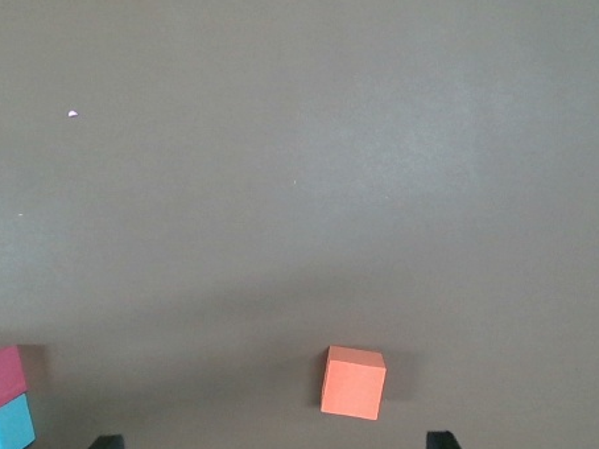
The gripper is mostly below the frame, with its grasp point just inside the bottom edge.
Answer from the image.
To reach the cube near (354, 379), the hand has to go right.
The cube near (354, 379) lies ahead of the gripper tips, along the gripper axis, by 14.7 inches.
